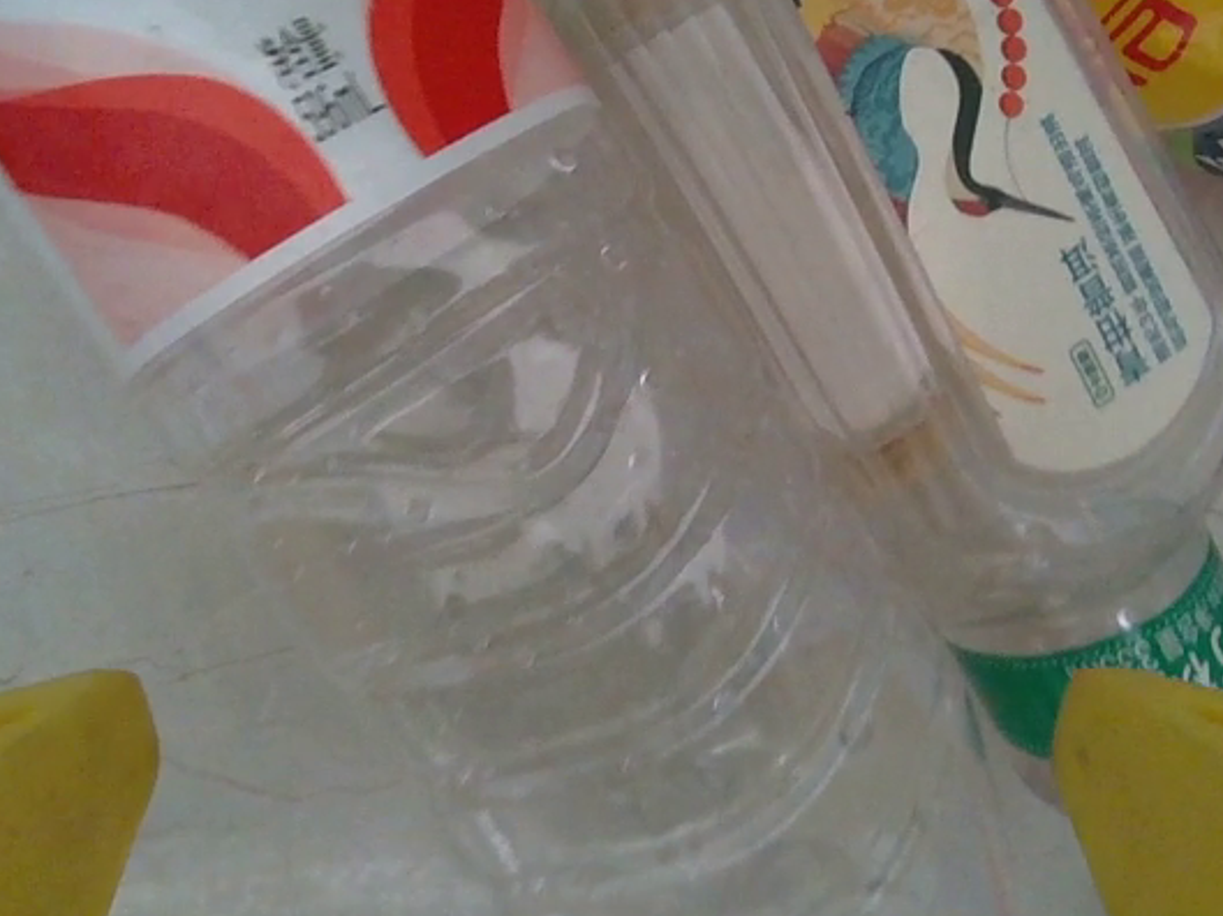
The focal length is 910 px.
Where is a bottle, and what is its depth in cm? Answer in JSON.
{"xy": [925, 186], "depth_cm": 9.9}
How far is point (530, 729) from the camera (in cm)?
14.6
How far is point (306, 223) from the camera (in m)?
0.080
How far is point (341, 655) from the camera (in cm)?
14.1
